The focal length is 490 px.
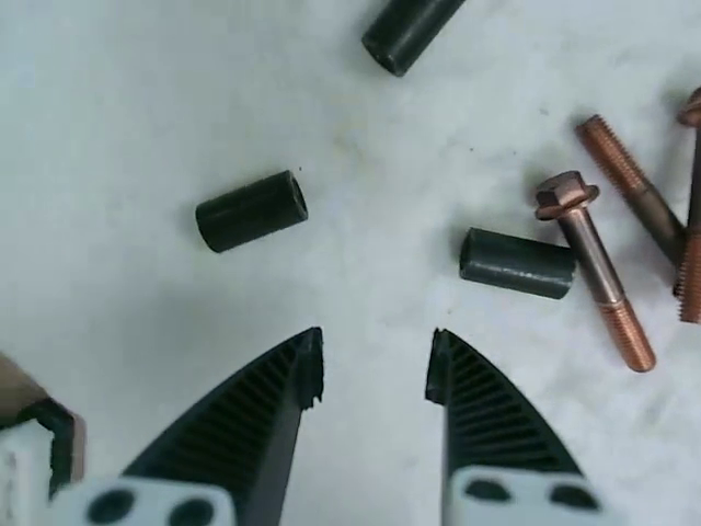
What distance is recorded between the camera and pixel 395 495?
197mm

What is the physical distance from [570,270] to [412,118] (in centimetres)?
7.6

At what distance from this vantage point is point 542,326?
0.607 ft

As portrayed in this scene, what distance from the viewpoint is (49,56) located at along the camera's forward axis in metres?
0.17

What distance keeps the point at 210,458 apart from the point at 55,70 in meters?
0.16

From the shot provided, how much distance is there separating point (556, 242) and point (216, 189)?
0.411 ft

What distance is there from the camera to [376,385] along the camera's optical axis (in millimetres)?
188

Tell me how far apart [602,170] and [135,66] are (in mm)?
167

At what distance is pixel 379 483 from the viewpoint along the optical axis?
196 mm

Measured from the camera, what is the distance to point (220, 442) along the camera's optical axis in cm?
9.0

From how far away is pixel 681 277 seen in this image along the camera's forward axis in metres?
0.17

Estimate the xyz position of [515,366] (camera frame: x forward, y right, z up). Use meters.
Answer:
(0.188, 0.059, -0.039)

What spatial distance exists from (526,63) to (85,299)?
0.18 m

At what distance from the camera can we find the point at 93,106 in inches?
6.93

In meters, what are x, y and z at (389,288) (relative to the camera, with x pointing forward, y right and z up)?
(0.185, 0.011, -0.010)

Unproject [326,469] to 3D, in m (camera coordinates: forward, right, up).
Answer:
(0.195, -0.013, -0.081)

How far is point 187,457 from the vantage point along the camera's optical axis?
86 mm
